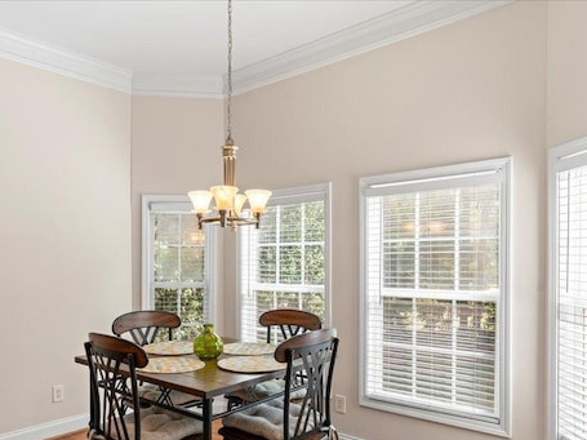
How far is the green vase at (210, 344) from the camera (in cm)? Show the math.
Opposite edges: (208, 323), (208, 361)
True span ≈ 21.8 cm
Span in the image = 361 − 323 = 38 px
Focal length ≈ 480 px
Distance = focal length × true span / span in the image = 480 × 21.8 / 38 = 275.4 cm
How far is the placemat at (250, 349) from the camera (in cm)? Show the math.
Opposite edges: (223, 348), (276, 348)
True span ≈ 32.8 cm
Span in the image = 276 − 223 = 53 px
Distance = focal length × true span / span in the image = 480 × 32.8 / 53 = 297.1 cm
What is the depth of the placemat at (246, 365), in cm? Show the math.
Opposite edges: (217, 367), (284, 364)
True span ≈ 35.6 cm
Span in the image = √((284 − 217)² + (367 − 364)²) = 67 px
Distance = focal length × true span / span in the image = 480 × 35.6 / 67 = 255.0 cm
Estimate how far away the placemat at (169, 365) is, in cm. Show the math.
Opposite edges: (141, 369), (204, 367)
True span ≈ 34.2 cm
Span in the image = √((204 − 141)² + (369 − 367)²) = 63 px
Distance = focal length × true span / span in the image = 480 × 34.2 / 63 = 260.6 cm
